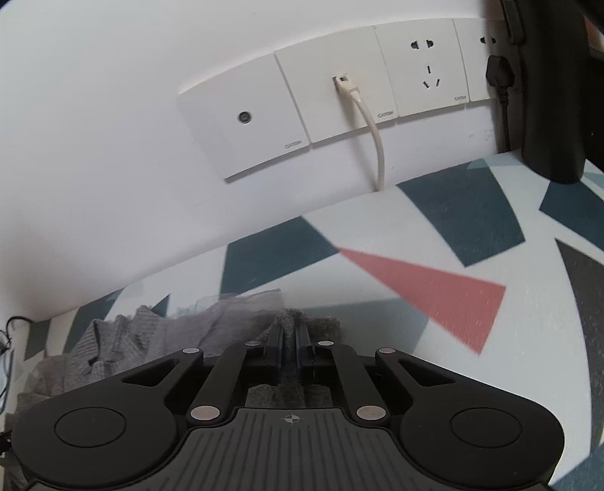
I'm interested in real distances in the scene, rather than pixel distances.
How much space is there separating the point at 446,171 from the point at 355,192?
0.323 feet

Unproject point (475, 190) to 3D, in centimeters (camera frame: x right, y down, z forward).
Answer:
(16.9, -6.3, 20.9)

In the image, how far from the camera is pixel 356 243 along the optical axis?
22.1 centimetres

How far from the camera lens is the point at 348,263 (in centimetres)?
21.0

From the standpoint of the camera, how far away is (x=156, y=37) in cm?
15.5

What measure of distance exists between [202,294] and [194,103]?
0.17m

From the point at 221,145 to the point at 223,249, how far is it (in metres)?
0.10

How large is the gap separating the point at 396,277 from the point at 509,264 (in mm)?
86

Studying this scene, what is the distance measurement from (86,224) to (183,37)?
0.22 m

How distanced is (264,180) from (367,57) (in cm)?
14.6

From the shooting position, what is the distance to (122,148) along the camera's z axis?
0.703 ft

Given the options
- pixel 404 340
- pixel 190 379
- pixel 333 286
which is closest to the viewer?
pixel 190 379

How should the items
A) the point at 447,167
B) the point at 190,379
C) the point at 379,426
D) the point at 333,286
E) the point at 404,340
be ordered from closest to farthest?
the point at 379,426 < the point at 190,379 < the point at 404,340 < the point at 333,286 < the point at 447,167

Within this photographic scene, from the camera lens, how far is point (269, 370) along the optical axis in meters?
0.09

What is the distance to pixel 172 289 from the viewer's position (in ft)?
0.88

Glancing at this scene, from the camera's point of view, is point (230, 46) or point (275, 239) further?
point (275, 239)

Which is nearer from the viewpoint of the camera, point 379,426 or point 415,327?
point 379,426

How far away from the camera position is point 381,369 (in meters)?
0.08

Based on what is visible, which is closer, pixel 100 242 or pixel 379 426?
pixel 379 426

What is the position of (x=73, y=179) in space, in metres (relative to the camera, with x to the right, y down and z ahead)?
(-0.224, -0.084, 0.223)

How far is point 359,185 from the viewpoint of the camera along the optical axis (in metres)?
0.27

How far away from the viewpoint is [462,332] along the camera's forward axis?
0.14 m

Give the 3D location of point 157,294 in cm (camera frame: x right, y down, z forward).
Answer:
(-13.8, 3.7, 27.4)
